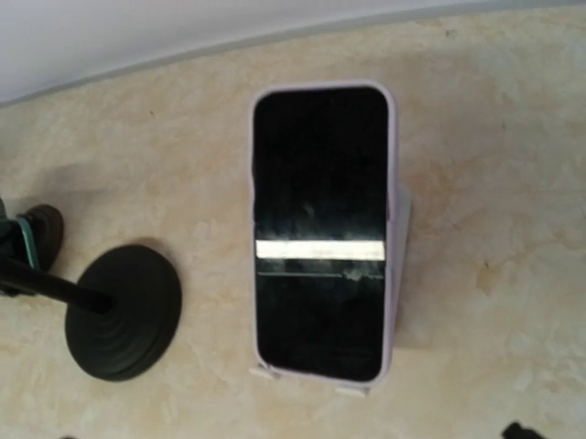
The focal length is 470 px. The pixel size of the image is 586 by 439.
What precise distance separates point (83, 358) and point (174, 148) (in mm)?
203

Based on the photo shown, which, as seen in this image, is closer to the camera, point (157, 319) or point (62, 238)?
point (157, 319)

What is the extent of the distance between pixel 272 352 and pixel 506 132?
22.1 cm

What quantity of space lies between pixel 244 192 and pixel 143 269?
0.331 feet

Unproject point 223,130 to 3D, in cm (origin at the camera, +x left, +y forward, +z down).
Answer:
(5.8, 41.4, -8.1)

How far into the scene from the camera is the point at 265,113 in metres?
0.231

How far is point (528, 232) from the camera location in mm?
275

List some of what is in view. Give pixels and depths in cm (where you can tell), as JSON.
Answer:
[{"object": "white stand", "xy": [399, 237]}, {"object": "pale-cased phone", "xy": [320, 229], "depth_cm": 22.6}, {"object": "pole stand", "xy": [124, 311], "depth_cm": 34.1}]

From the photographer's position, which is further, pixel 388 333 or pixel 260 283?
pixel 260 283

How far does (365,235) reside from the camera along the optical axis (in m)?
0.217

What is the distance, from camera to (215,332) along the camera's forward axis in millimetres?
328

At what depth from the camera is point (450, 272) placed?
28.4 cm

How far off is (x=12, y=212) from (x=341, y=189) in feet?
1.442

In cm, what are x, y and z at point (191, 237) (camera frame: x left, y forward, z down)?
(7.8, 37.4, 1.4)

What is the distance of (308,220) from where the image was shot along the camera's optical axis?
8.99 inches

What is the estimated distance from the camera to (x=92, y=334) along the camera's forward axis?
34.4 cm

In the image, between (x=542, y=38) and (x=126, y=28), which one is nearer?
(x=542, y=38)

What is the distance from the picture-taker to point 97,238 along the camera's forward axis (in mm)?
416
